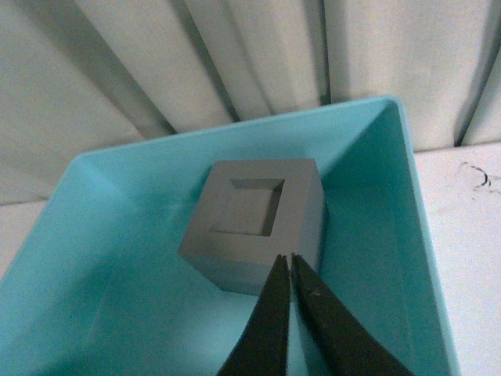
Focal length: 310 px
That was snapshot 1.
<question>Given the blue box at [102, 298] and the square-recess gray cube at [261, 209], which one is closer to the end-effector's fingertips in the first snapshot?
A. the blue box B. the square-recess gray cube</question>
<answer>B</answer>
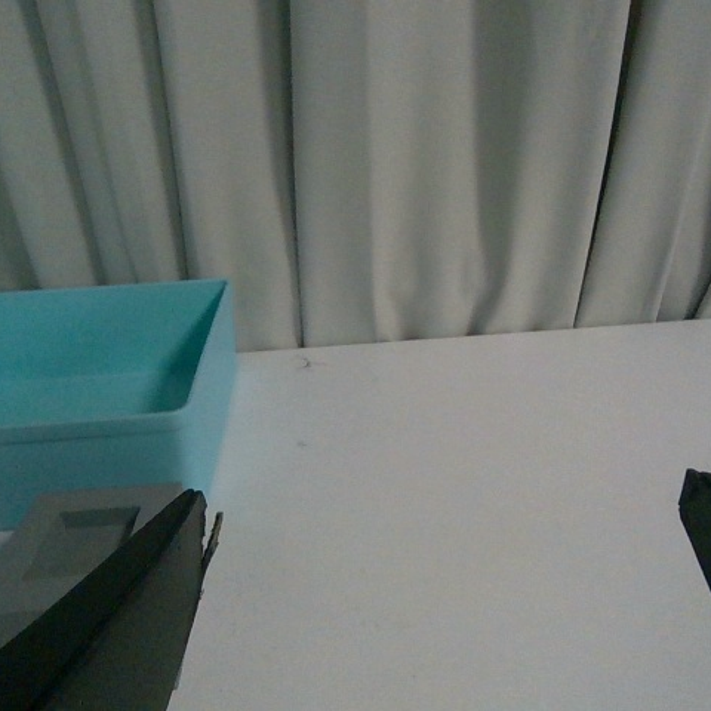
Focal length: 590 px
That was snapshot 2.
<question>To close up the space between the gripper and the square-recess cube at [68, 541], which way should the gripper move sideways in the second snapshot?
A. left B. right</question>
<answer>A</answer>
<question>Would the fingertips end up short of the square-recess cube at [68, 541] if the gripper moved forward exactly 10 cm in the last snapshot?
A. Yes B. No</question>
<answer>A</answer>
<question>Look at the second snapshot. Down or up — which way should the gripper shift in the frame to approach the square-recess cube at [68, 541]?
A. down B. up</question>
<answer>A</answer>
